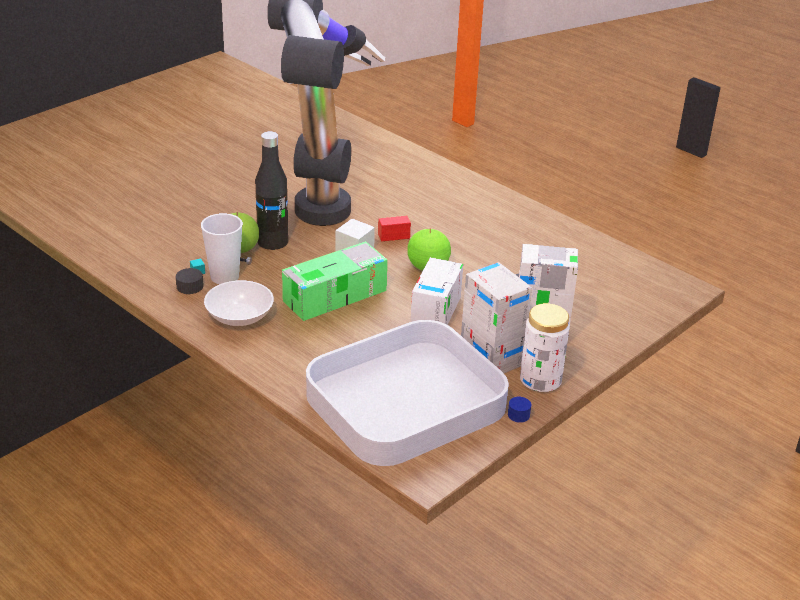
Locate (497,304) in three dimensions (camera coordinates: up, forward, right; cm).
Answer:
(-0.7, 191.1, 15.6)

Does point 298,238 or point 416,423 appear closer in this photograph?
point 416,423

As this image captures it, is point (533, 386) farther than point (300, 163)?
No

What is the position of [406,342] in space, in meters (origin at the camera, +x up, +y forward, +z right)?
(-0.073, 2.051, 0.011)

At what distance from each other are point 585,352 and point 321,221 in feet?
2.02

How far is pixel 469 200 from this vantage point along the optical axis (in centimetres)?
248.0

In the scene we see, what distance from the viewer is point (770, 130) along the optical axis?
481.6cm

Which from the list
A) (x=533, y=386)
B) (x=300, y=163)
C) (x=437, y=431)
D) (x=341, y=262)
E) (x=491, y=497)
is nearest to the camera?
(x=437, y=431)

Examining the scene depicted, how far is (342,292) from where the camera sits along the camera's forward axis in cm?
213.3

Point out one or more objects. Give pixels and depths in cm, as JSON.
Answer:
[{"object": "block", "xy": [394, 228], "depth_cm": 232.6}, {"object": "cup", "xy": [222, 246], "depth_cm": 213.9}]

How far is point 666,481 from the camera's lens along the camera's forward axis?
3.12 metres

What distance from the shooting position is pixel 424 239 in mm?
2213

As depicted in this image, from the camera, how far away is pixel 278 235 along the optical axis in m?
2.28

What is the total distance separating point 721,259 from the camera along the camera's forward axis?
4010mm

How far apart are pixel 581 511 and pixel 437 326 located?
1.16 meters

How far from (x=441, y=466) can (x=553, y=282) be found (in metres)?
0.39

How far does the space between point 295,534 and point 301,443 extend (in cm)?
33.1

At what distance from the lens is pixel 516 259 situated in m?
2.30
